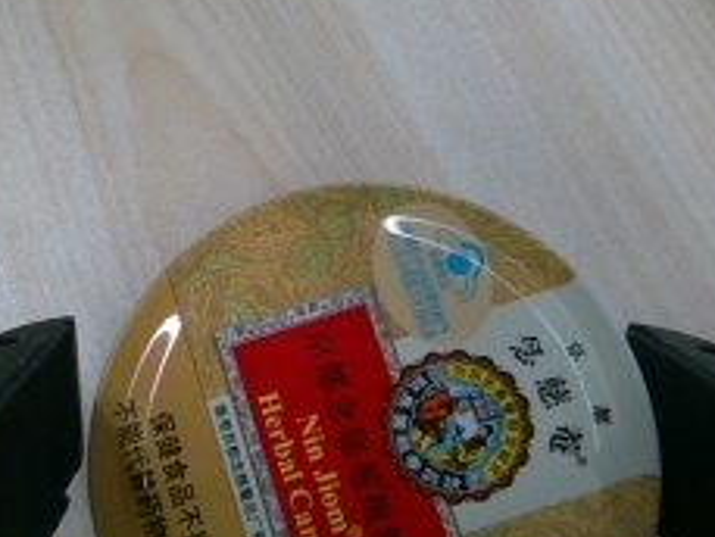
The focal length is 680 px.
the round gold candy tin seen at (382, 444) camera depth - 8.3 cm
